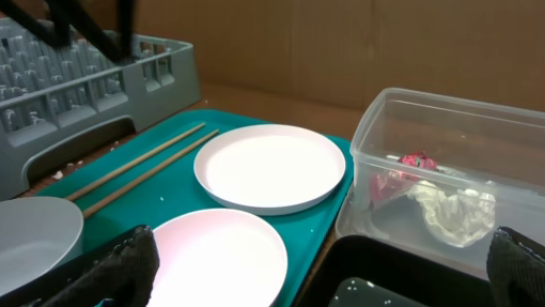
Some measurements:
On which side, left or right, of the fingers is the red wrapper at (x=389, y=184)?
My answer: right.

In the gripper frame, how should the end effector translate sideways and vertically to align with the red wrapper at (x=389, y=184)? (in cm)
In gripper coordinates, pointing the fingers straight at the red wrapper at (x=389, y=184) calls for a shift of 5.9 centimeters to the right and 10.8 centimeters down.

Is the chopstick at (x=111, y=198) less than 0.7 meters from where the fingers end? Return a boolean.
True

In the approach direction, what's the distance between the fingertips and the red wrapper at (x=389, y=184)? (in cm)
The red wrapper at (x=389, y=184): 18.0 centimeters.

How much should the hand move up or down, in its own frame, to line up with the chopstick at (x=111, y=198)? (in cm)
The up/down offset of the chopstick at (x=111, y=198) from the tool axis, in the tool frame, is 16.6 centimeters down.

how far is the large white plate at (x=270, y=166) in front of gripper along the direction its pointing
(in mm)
308 millimeters along the approach axis.

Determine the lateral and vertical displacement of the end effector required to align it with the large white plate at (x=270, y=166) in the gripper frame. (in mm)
Go 66 millimeters to the left and 172 millimeters down.

